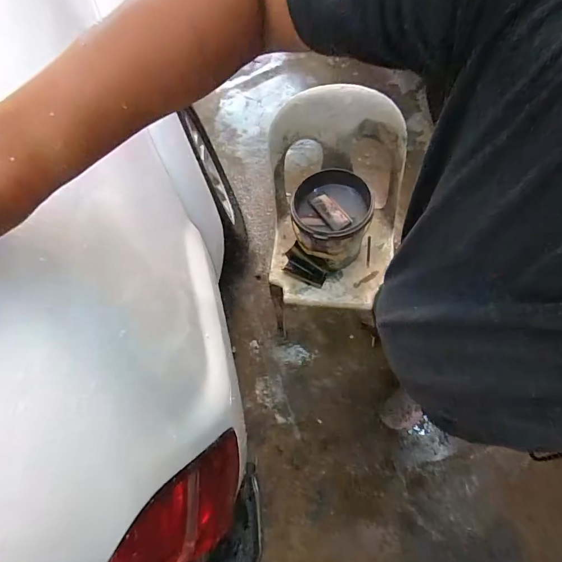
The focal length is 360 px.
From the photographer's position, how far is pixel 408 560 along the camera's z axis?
128.8 centimetres

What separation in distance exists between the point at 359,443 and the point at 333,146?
3.644 ft

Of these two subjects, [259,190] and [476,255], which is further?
[259,190]

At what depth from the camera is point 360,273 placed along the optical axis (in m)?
1.187

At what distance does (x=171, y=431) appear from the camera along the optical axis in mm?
399

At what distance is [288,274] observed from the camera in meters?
1.209

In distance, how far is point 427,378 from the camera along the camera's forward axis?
43.1 cm

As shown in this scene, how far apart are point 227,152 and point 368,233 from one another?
1.142 metres

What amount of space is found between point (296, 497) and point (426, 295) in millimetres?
1286

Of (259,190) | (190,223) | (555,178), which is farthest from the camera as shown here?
(259,190)

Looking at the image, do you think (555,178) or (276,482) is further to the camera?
(276,482)

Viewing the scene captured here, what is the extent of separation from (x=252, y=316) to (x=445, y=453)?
36.51 inches

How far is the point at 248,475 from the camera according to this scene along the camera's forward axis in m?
0.690

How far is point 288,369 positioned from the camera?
156.8 cm

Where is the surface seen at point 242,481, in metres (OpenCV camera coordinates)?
(-0.072, 0.371, 0.664)

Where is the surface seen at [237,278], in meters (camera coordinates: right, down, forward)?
(-0.203, -0.010, 1.677)

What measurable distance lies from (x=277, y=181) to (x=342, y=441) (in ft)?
3.396

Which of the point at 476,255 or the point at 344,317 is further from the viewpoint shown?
the point at 344,317

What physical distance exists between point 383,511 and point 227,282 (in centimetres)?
110.8

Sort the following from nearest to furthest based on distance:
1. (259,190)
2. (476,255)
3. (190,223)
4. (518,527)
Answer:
1. (476,255)
2. (190,223)
3. (518,527)
4. (259,190)

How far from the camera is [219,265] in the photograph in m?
1.197

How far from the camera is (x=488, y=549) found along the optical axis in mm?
1234

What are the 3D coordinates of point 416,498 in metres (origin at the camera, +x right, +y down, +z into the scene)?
(0.506, 0.814, 1.351)
